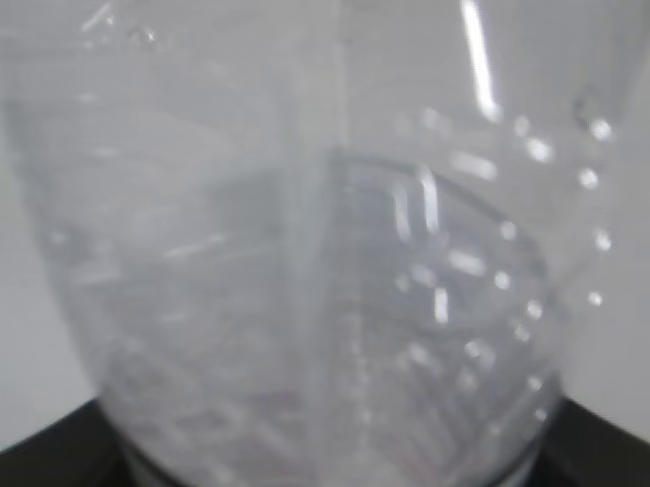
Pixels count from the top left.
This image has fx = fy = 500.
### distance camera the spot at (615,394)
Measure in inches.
10.8 inches

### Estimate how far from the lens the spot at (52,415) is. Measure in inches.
13.6 inches

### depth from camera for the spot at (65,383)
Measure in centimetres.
36.3 centimetres

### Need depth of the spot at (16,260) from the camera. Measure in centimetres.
32.0 centimetres

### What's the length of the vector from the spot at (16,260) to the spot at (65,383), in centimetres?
10.2 centimetres

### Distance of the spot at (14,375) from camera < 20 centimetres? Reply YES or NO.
NO

